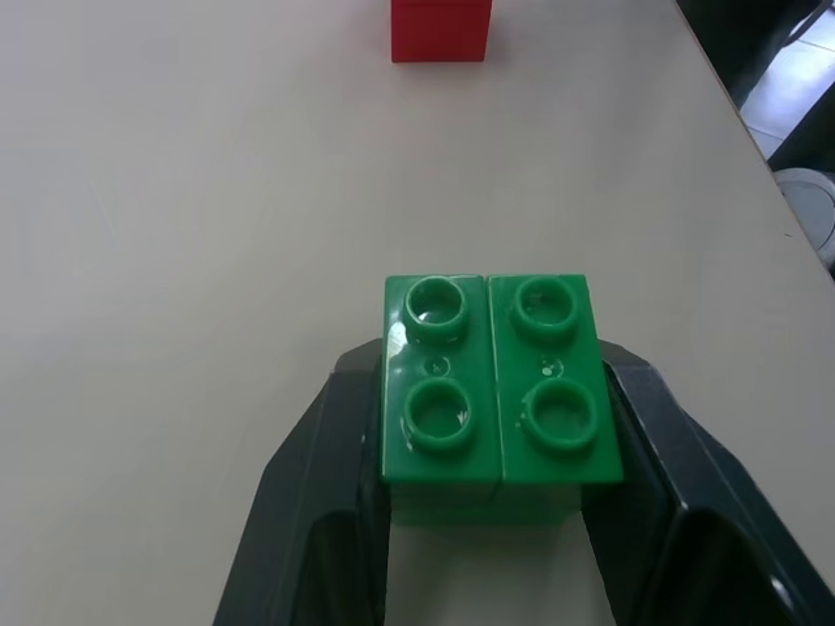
### Give me the depth of the studded brick located at <500, 380>. I need it in centimetres.
approximately 7.3 cm

### To grasp the studded brick located at <500, 380>, what opening width is needed in centimetres?
approximately 3.2 cm

